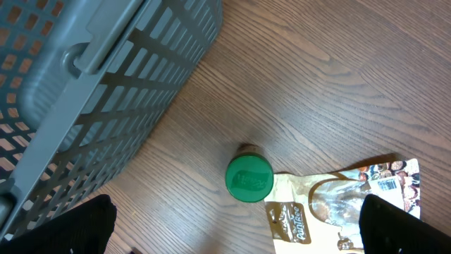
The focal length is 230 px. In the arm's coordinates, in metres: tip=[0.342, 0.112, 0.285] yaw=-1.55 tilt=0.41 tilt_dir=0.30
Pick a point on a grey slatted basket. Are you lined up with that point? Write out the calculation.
Grey slatted basket: at (101, 56)
Where the gripper would land: (246, 136)
Offset right in the picture ≈ -0.081 m
Offset up in the picture ≈ 0.072 m
Picture right, in the arm's axes = (cos(yaw), sin(yaw)) = (cos(-1.55), sin(-1.55)) = (0.021, -1.000)
Picture up, in the arm's axes = (-sin(yaw), cos(yaw)) = (1.000, 0.021)
Move = offset right · picture right + offset up · picture up = -0.081 · (0.021, -1.000) + 0.072 · (1.000, 0.021) = (0.070, 0.083) m
New position = tip + move = (0.342, 0.112) + (0.070, 0.083) = (0.412, 0.195) m
Distance to move = √(0.070² + 0.083²) = 0.109 m
Lined up (within 0.02 m)? 0.109 ≥ 0.02, so no
